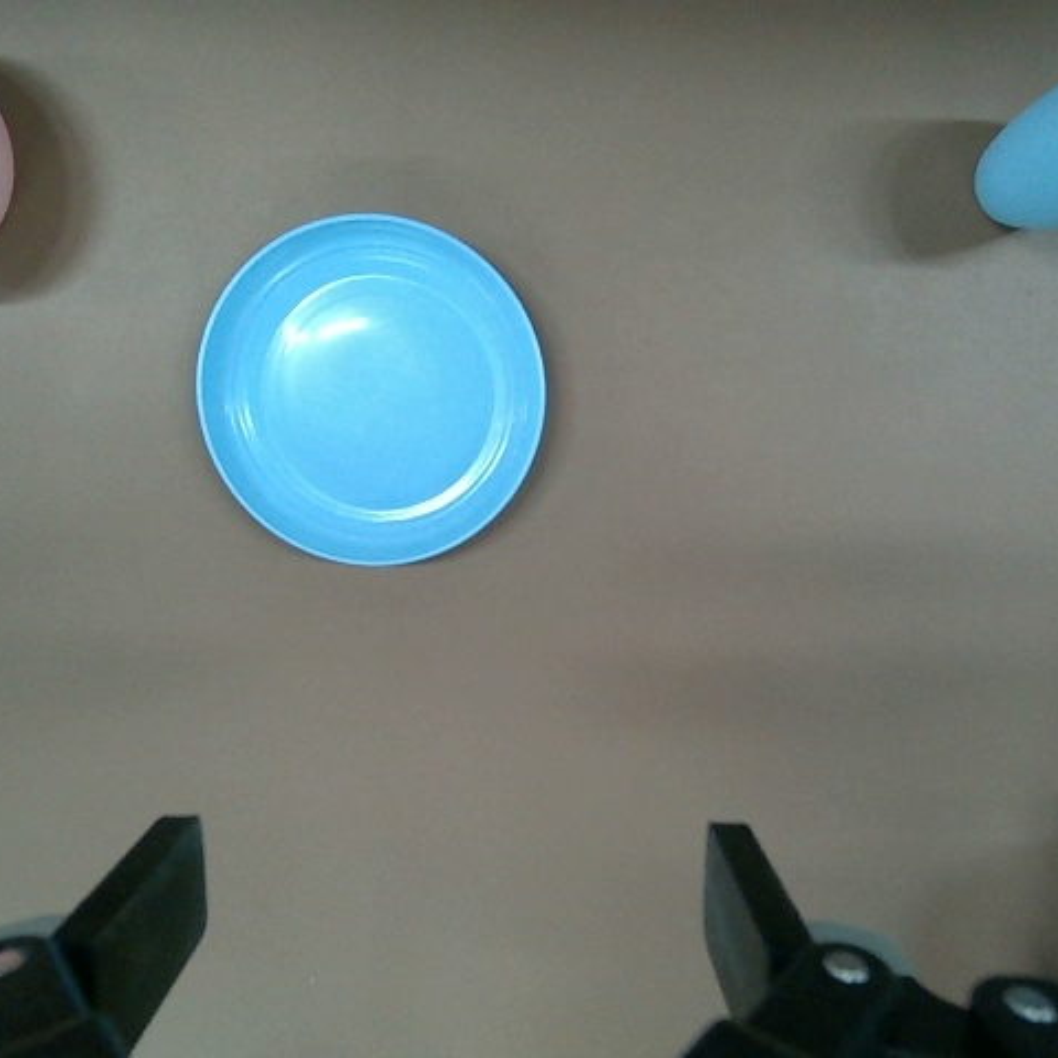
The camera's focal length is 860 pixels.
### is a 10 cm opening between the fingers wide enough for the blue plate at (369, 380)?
no

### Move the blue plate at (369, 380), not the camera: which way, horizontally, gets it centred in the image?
right

